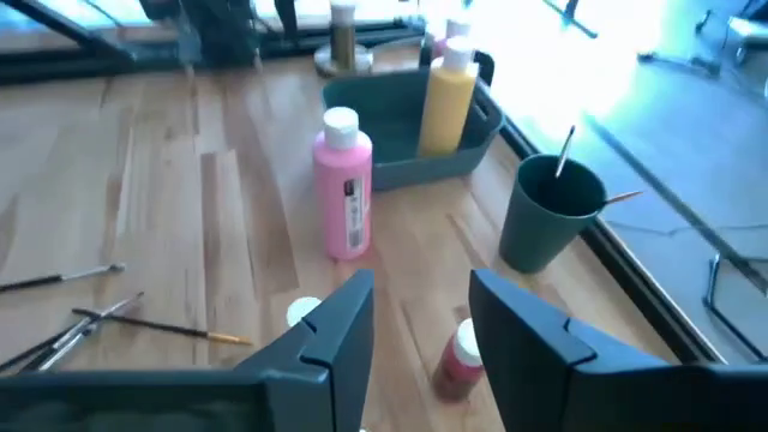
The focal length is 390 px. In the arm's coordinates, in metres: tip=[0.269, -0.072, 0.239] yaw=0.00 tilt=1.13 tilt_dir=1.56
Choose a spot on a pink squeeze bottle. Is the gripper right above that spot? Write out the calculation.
Pink squeeze bottle: pixel (342, 149)
Spot straight below the gripper: below the picture
Error right in the picture ≈ -0.046 m
Error up in the picture ≈ 0.186 m
Picture right, in the arm's axes = (cos(yaw), sin(yaw)) = (cos(0.00), sin(0.00)) = (1.000, 0.000)
Picture up, in the arm's axes = (-sin(yaw), cos(yaw)) = (0.000, 1.000)
Move = error right × picture right + error up × picture up = -0.046 × (1.000, 0.000) + 0.186 × (0.000, 1.000) = (-0.046, 0.186) m
Goal = tip + move = (0.269, -0.072) + (-0.046, 0.186) = (0.223, 0.114) m
Length of the move = √((-0.046)² + 0.186²) = 0.192 m
Lined up (within 0.02 m)? 0.192 ≥ 0.02, so no
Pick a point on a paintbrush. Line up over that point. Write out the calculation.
Paintbrush: pixel (166, 328)
Spot straight below the gripper: below the picture
Error right in the picture ≈ -0.206 m
Error up in the picture ≈ 0.104 m
Picture right, in the arm's axes = (cos(yaw), sin(yaw)) = (cos(0.00), sin(0.00)) = (1.000, 0.000)
Picture up, in the arm's axes = (-sin(yaw), cos(yaw)) = (0.000, 1.000)
Move = error right × picture right + error up × picture up = -0.206 × (1.000, 0.000) + 0.104 × (0.000, 1.000) = (-0.206, 0.104) m
Goal = tip + move = (0.269, -0.072) + (-0.206, 0.104) = (0.063, 0.032) m
Length of the move = √((-0.206)² + 0.104²) = 0.231 m
Already lined up (within 0.02 m)? 0.231 ≥ 0.02, so no
